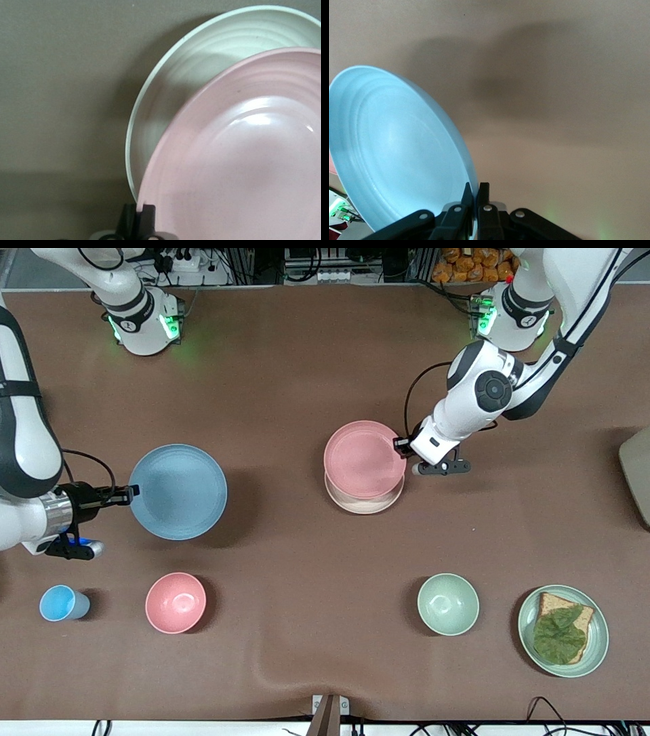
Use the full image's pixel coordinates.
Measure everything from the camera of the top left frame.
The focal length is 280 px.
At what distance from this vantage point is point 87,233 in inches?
8.53

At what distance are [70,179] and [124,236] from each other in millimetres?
92

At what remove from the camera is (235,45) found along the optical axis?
198 millimetres

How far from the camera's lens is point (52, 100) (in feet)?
0.608

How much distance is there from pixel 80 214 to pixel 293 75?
179 mm

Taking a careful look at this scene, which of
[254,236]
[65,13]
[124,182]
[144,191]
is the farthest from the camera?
[124,182]

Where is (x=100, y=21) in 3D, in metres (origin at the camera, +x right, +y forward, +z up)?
(-0.040, 0.180, 0.064)

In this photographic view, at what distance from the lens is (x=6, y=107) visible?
17.9 cm

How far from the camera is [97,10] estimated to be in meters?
0.178

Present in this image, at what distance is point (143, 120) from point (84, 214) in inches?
3.44

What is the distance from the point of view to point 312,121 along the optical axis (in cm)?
18.1

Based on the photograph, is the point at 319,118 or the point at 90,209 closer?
the point at 319,118

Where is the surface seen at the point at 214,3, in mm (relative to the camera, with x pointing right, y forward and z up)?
(38, 197, 82)

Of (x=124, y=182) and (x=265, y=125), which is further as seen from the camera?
(x=124, y=182)

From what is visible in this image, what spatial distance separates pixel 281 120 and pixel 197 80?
0.063 meters

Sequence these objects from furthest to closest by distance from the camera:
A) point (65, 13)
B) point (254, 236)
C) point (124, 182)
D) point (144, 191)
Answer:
point (124, 182), point (254, 236), point (65, 13), point (144, 191)

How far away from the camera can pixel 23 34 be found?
0.171 meters

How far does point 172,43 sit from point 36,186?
14.3cm

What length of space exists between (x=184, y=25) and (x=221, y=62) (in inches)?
1.46

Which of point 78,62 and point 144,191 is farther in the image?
point 78,62

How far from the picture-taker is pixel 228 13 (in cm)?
18.6

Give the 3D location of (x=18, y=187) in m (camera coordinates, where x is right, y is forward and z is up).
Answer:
(-0.102, 0.194, -0.049)

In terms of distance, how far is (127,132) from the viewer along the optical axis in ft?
0.650
